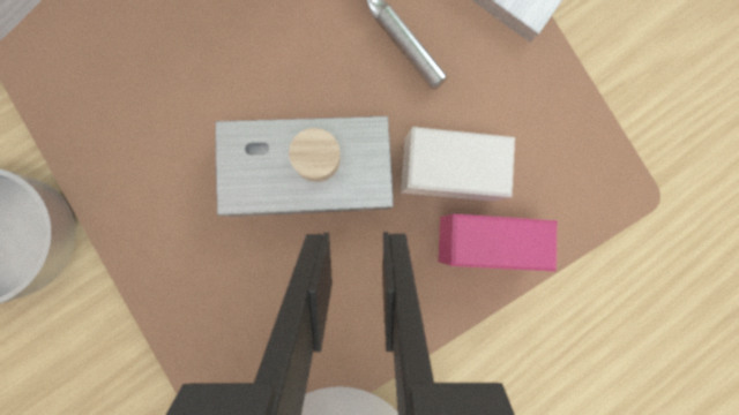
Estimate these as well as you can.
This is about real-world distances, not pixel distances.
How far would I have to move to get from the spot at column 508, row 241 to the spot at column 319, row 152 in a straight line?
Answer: 89 mm
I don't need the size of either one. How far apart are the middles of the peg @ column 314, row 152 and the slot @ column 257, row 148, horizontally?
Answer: 26 mm
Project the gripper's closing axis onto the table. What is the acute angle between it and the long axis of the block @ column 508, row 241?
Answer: 4°
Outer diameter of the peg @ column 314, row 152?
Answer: 21 mm
